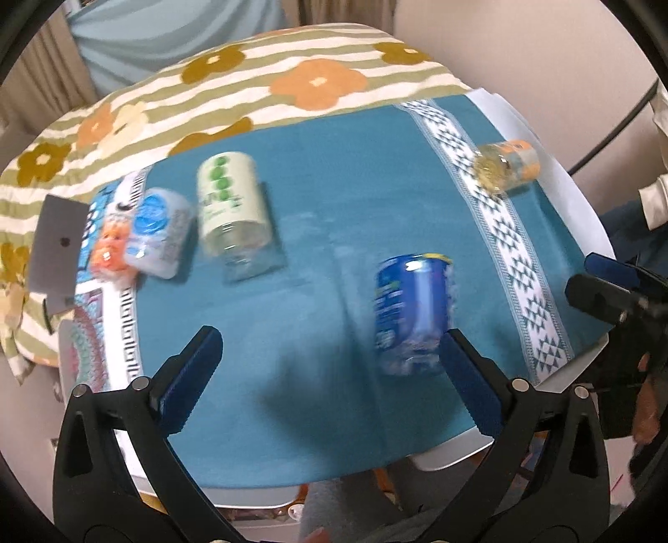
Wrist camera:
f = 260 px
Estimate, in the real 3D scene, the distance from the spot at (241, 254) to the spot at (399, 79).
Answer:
724 mm
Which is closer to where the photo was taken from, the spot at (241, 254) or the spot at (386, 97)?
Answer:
the spot at (241, 254)
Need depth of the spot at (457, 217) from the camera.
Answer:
259 mm
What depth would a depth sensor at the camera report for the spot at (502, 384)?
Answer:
65 mm
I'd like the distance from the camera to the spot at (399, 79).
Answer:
622 mm
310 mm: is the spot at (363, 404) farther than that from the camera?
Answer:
no
